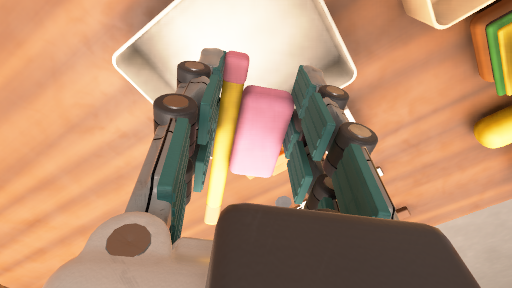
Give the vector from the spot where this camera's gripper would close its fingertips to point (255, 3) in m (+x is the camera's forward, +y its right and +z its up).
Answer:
(0.086, -0.001, 0.104)

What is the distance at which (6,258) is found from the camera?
46.3 centimetres

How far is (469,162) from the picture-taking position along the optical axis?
0.35 meters

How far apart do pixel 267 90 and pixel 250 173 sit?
0.06 m

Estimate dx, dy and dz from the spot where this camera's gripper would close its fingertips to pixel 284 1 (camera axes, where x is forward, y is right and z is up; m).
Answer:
(0.086, 0.024, 0.105)

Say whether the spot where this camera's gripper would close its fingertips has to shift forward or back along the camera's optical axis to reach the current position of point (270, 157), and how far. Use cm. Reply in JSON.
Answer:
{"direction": "forward", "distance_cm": 2.2}

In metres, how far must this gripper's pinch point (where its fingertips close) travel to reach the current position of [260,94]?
0.01

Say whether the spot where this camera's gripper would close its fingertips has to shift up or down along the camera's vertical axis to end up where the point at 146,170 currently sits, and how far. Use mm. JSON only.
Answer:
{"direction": "down", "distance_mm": 24}

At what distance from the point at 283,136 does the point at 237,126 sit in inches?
1.10

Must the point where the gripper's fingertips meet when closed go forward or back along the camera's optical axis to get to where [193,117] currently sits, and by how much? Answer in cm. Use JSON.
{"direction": "back", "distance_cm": 5.5}

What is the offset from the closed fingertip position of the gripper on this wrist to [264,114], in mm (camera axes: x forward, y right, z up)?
(4, 5, -1)

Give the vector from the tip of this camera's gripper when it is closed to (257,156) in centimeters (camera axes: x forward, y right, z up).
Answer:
(2.1, 0.1, -2.5)

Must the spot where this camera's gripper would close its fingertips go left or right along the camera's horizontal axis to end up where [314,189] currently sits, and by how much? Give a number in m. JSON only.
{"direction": "right", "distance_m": 0.025}

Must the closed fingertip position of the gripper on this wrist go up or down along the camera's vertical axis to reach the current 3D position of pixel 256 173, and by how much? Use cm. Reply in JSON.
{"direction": "down", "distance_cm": 3.6}

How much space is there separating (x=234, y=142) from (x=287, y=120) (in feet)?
0.12

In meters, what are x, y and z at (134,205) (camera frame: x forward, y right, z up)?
(0.065, -0.029, -0.015)

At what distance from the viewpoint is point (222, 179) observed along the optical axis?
19.2cm

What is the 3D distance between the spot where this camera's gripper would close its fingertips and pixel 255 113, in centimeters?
0.3

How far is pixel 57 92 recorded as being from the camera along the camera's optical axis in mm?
284

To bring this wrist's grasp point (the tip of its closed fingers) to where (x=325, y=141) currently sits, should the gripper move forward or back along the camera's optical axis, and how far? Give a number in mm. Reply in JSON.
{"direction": "back", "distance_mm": 39}
